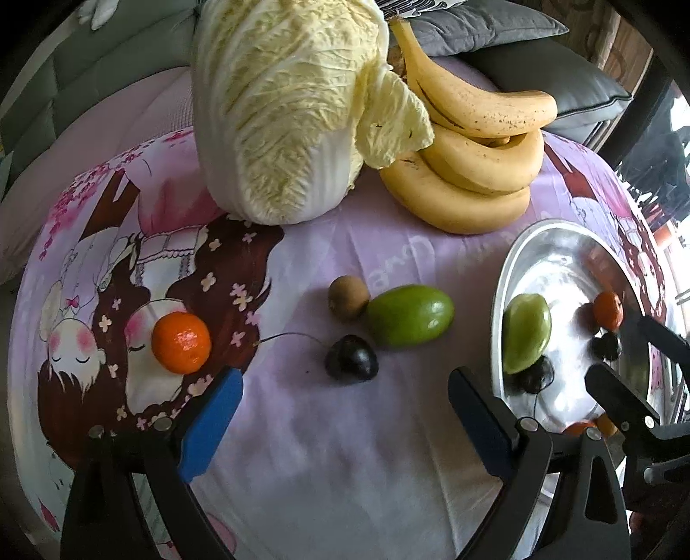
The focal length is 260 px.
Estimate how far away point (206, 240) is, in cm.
18.9
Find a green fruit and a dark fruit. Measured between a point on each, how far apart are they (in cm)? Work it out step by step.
Green fruit: pixel (408, 315), depth: about 14.2 cm
Dark fruit: pixel (350, 356), depth: about 14.2 cm
Offset across the image: about 3.9 cm
Depth offset = 14.2 - 14.2 = 0.0 cm
Straight-line distance = sqrt(offset across the image^2 + depth offset^2) = sqrt(3.9^2 + 0.0^2) = 3.9 cm
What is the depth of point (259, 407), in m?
0.148
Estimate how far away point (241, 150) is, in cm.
10.9
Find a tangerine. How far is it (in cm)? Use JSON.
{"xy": [180, 339], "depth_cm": 13.5}
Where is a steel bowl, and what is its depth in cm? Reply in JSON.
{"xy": [556, 259], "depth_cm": 18.3}
